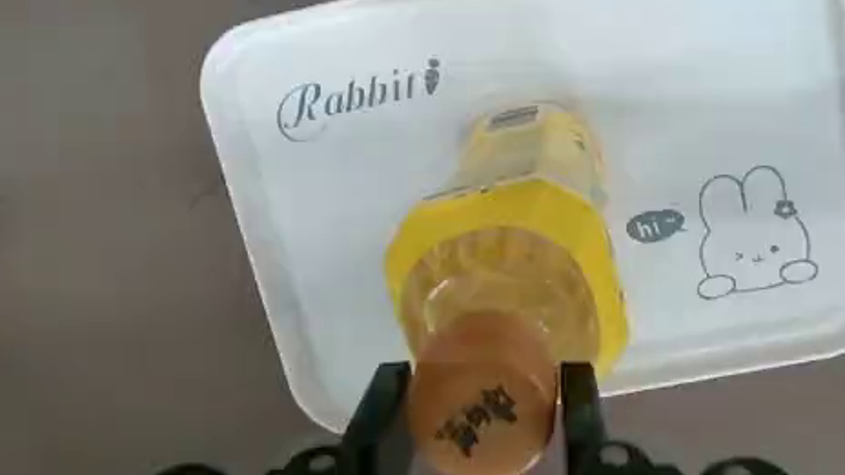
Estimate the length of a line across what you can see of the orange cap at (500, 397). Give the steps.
Actual span ≈ 2.8 cm
Edges: (408, 397), (556, 397)
Span in the image = 556 - 408 = 148 px
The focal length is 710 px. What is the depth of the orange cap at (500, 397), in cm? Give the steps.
Distance from the camera = focal length · actual span / span in the image = 710 · 2.8 / 148 = 13.4 cm
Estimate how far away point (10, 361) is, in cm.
38.8
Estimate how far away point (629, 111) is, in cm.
33.9
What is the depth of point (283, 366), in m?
0.378
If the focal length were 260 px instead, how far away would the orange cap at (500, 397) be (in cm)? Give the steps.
Distance from the camera = focal length · actual span / span in the image = 260 · 2.8 / 148 = 4.9 cm
